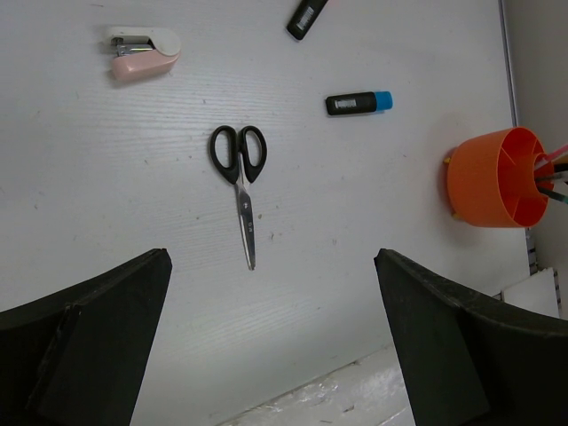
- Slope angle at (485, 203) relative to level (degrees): 87 degrees
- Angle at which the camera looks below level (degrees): 60 degrees
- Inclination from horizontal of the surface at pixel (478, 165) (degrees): 86 degrees
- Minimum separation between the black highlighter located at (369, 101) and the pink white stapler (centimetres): 18.4 centimetres
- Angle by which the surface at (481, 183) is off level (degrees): 87 degrees
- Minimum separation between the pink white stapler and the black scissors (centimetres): 7.1 centimetres
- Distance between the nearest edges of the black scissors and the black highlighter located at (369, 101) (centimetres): 10.6 centimetres
